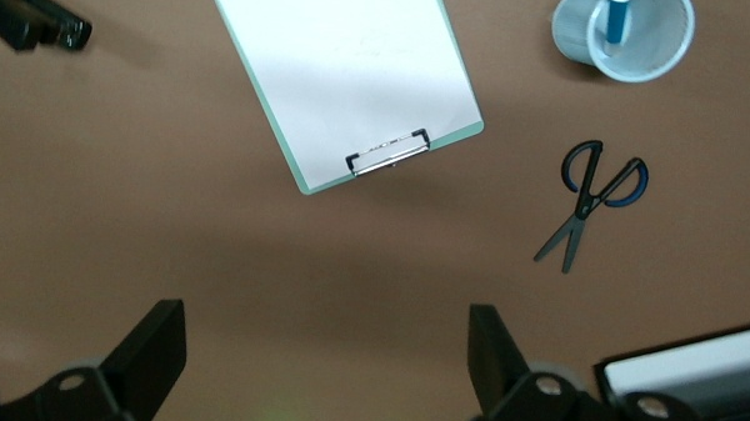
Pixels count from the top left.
How far does the TCP still need to travel forward to reach the level of the white clipboard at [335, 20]? Use cm. Answer in a sentence.
Answer: Looking down the gripper's axis, the fingertips are behind the white clipboard by 36.7 centimetres.
Compute the up-down displacement of the white clipboard from the gripper's pointing axis in the gripper's frame. Use cm. Answer in a sentence.
Answer: Looking through the wrist camera, the vertical separation between the gripper's forward line and the white clipboard is 14.4 centimetres up.
